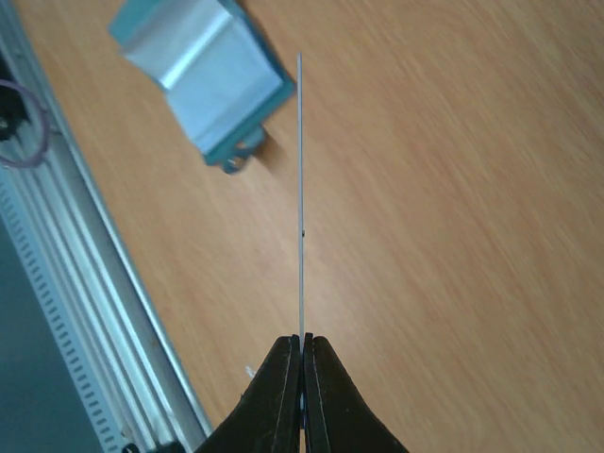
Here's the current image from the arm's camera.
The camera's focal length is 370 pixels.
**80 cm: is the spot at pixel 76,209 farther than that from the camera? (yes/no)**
no

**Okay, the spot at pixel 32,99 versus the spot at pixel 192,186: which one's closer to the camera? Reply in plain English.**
In this photo, of the spot at pixel 32,99 and the spot at pixel 192,186, the one closer to the camera is the spot at pixel 192,186.

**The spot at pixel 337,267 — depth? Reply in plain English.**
The camera sees the spot at pixel 337,267 at a depth of 29.1 cm.

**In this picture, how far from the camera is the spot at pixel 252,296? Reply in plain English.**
The camera depth at the spot at pixel 252,296 is 32.8 cm.

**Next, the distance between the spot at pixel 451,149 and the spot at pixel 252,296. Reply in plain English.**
The 3D distance between the spot at pixel 451,149 and the spot at pixel 252,296 comes to 20.0 cm.

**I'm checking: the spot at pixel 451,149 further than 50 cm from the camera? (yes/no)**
no

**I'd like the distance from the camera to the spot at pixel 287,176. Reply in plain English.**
From the viewpoint of this photo, the spot at pixel 287,176 is 30.3 cm away.

